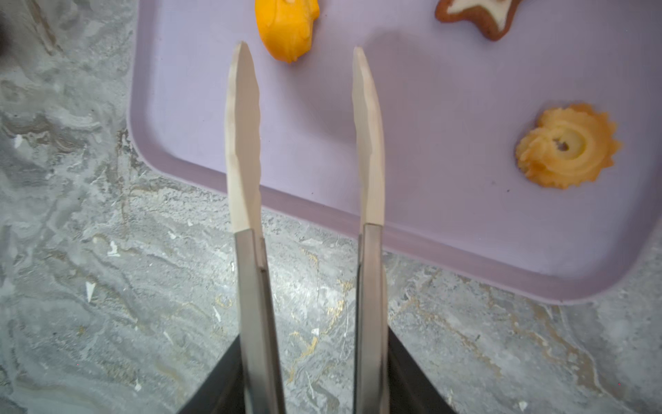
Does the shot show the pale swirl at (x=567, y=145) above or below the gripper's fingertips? Above.
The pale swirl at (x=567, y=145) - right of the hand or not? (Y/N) Y.
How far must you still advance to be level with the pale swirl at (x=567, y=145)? 0.060m.
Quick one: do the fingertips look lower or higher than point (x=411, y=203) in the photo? Lower.
